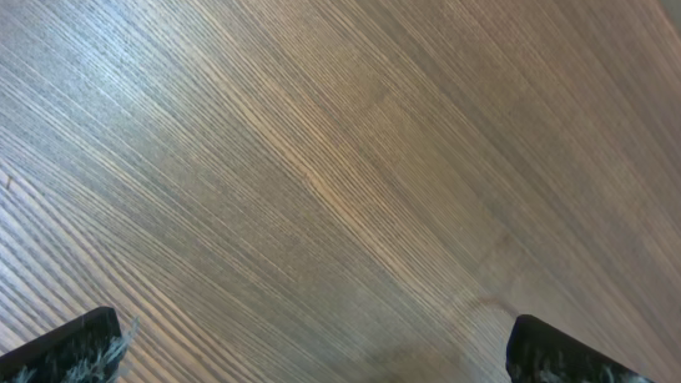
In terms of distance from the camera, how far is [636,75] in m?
0.406

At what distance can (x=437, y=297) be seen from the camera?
34.1 cm

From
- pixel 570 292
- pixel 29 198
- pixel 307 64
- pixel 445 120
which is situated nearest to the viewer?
pixel 29 198

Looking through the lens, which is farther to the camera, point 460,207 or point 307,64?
point 460,207

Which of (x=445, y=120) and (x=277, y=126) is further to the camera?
(x=445, y=120)

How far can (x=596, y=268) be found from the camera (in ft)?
1.310

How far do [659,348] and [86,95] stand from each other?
57.0 centimetres

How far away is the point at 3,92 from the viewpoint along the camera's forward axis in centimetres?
23.4

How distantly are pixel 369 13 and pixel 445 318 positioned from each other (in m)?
0.255

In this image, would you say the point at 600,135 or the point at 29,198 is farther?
the point at 600,135

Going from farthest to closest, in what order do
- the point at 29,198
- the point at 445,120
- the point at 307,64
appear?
the point at 445,120
the point at 307,64
the point at 29,198

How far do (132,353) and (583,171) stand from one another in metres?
0.408

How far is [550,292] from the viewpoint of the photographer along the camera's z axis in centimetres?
38.1

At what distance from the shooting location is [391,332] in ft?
1.078

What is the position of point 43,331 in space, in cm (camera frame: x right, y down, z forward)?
(-19.0, 8.9, 24.6)

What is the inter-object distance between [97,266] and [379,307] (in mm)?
206

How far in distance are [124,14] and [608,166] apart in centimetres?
43.3

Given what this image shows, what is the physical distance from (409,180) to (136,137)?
20.3 centimetres

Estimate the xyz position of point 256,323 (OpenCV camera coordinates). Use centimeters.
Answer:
(-6.1, 9.6, 29.1)

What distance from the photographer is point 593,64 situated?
0.388 m

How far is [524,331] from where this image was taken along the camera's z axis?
0.302ft

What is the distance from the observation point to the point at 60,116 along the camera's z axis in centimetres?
24.4

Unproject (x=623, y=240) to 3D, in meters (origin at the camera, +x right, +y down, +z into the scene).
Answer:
(0.278, 0.048, 0.410)
